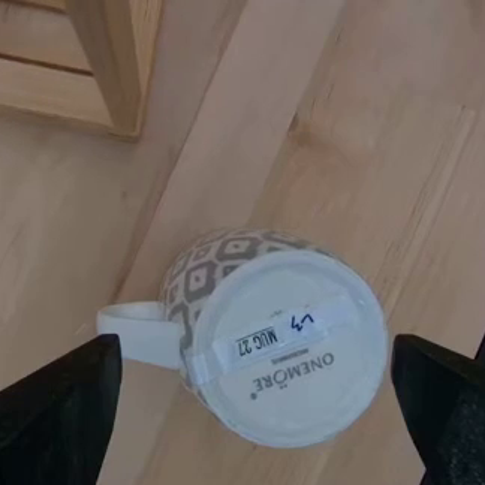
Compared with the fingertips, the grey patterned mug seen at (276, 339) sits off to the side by 0.3 inches to the right.
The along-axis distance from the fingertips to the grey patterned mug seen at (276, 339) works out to 1.7 inches.
